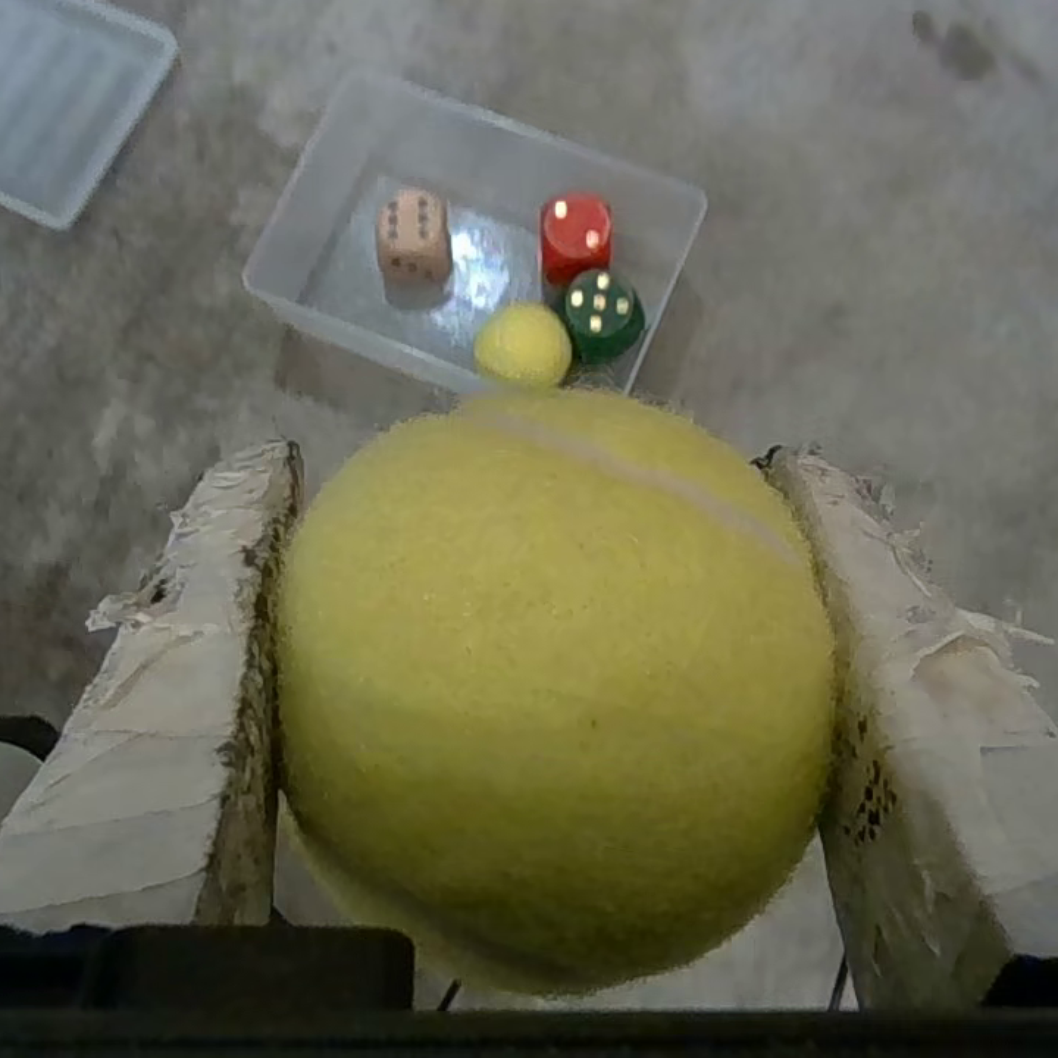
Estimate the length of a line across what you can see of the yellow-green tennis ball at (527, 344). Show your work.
Physical size: about 6.3 cm
Edges: (477, 332), (570, 355)
Apparent size = sqrt((570 - 477)^2 + (355 - 332)^2) = 96 px
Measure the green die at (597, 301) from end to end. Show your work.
Physical size: about 5.9 cm
Edges: (586, 271), (617, 355)
Apparent size = sqrt((617 - 586)^2 + (355 - 271)^2) = 90 px
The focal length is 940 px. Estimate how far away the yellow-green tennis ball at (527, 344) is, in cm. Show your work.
Distance from the camera = focal length * physical size / apparent size = 940 * 6.3 / 96 = 61.7 cm
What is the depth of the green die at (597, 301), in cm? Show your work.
Distance from the camera = focal length * physical size / apparent size = 940 * 5.9 / 90 = 61.6 cm
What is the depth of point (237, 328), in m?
0.69
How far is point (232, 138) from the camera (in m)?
0.72
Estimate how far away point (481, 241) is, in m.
0.69
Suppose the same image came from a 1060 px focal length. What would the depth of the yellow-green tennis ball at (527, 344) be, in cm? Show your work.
Distance from the camera = focal length * physical size / apparent size = 1060 * 6.3 / 96 = 69.6 cm
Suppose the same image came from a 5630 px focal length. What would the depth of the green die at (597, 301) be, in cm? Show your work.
Distance from the camera = focal length * physical size / apparent size = 5630 * 5.9 / 90 = 369.1 cm
